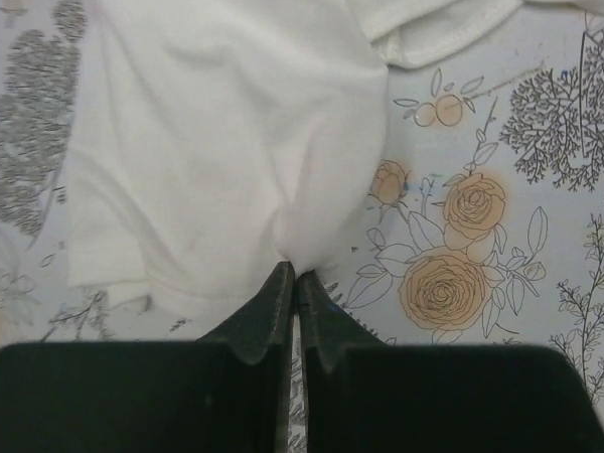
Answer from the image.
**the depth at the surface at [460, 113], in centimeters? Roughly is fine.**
~16 centimeters.

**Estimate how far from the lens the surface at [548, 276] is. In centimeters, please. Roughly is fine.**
~18 centimeters.

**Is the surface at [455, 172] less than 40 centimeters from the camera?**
Yes.

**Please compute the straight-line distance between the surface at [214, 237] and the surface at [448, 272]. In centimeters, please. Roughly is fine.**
~10 centimeters.

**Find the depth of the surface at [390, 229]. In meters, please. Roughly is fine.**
~0.18 meters.

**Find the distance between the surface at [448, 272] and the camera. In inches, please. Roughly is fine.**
~7 inches.

